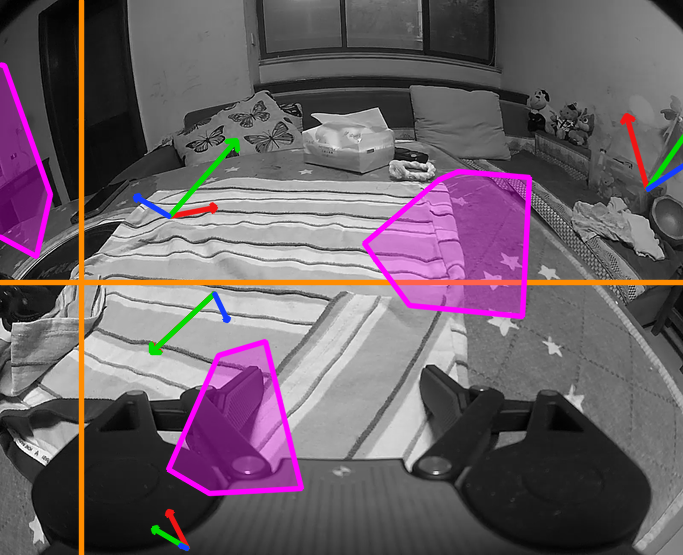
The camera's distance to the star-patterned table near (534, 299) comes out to 21.3 centimeters.
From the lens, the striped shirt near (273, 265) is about 24.6 centimeters away.
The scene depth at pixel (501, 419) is 8.3 centimeters.
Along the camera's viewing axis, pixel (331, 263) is 24.6 centimeters out.
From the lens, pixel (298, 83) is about 173.3 centimeters away.
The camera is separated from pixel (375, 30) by 194.9 centimeters.
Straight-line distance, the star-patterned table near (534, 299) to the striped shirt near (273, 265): 20.6 centimeters.
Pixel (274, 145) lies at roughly 141.3 centimeters from the camera.
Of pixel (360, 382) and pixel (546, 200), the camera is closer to pixel (360, 382).
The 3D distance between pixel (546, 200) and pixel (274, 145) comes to 129.7 centimeters.
